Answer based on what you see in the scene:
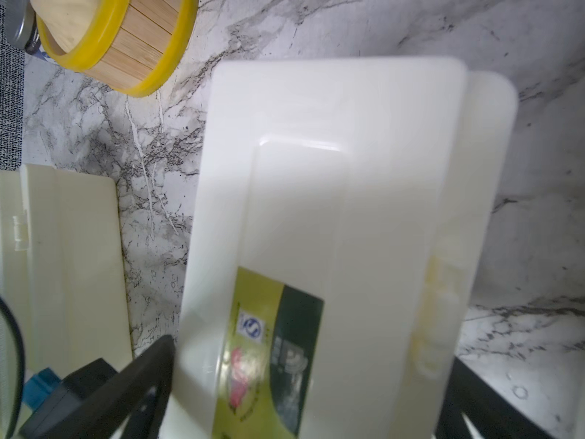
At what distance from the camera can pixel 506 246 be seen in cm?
11.5

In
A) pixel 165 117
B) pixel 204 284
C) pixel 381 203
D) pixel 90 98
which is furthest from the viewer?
pixel 90 98

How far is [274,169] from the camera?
6.8 centimetres

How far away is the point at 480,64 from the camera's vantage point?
0.392 feet

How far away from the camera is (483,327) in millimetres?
120

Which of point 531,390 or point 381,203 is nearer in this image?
point 381,203

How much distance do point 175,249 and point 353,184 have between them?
218 mm

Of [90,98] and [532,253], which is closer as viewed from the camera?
[532,253]

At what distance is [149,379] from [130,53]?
0.245m

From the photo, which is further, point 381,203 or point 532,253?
point 532,253

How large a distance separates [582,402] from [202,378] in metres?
0.157

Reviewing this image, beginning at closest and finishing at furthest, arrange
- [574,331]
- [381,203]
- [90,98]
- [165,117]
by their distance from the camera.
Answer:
[381,203], [574,331], [165,117], [90,98]

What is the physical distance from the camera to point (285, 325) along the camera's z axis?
0.223 feet

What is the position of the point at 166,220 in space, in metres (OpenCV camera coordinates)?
(-0.122, 0.000, 0.243)

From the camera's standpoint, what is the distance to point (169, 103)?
0.243 meters

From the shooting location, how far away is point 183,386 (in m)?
0.085

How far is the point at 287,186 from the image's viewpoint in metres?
0.067

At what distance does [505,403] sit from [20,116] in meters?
0.691

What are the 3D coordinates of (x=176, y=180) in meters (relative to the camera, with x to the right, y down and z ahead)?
(-0.110, -0.035, 0.237)

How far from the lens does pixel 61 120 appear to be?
1.210 feet

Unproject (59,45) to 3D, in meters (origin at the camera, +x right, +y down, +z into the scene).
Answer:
(-0.205, -0.143, 0.220)

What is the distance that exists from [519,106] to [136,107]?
1.075 ft

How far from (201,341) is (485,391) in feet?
0.275
